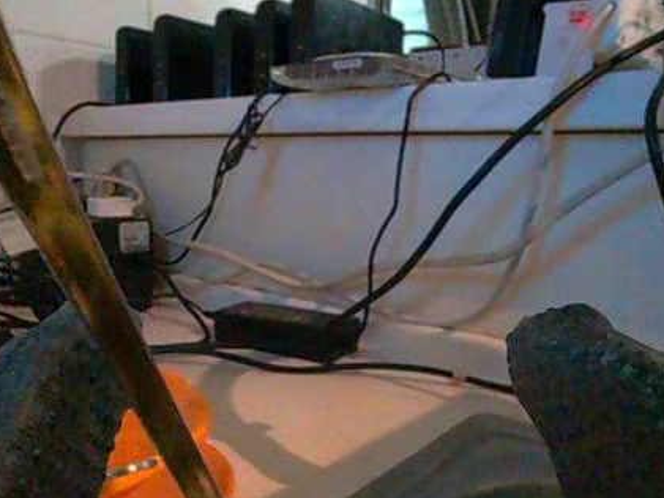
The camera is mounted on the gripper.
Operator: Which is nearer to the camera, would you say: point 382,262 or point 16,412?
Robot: point 16,412
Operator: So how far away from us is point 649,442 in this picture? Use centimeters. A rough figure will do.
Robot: 7 cm
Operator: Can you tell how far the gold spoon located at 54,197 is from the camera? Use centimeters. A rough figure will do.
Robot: 6 cm
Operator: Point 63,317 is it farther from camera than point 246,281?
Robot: no
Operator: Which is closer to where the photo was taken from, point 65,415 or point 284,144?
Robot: point 65,415
